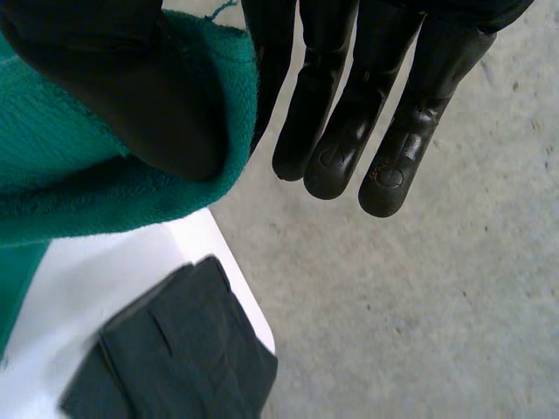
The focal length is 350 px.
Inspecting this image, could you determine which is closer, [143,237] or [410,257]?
[143,237]

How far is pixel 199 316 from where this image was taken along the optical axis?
1.239 ft

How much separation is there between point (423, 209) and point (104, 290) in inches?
21.07

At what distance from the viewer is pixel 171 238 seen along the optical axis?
1.741ft

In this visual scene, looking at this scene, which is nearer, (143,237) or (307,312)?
(143,237)

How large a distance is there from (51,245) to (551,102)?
0.745m

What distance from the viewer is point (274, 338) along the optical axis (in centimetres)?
73.7

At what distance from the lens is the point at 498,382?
665 mm

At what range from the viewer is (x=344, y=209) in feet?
2.171

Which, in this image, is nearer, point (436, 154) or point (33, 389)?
point (33, 389)

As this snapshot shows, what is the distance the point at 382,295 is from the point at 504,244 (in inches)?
9.38

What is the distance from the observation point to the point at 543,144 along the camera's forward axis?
0.578 metres

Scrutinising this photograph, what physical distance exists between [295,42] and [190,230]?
0.386 m

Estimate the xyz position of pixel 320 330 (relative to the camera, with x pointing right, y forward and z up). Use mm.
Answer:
(91, 716, -258)

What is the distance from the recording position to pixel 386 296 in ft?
2.219

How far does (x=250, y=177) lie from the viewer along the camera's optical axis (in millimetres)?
685

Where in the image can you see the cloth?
(52, 167)

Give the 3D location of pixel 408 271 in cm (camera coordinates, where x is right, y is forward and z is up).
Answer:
(25.3, 66.0, -12.6)
